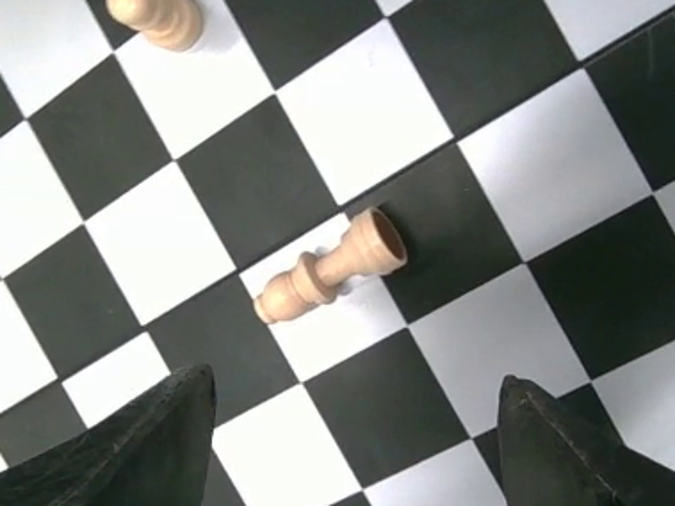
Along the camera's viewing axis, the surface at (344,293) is 21 cm out.
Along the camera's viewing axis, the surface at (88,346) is 24 cm out.
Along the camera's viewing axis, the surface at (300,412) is 22 cm out.
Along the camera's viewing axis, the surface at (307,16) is 21 cm out.
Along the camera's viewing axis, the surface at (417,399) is 21 cm out.
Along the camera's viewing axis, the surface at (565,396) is 20 cm out.
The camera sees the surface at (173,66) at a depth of 22 cm.
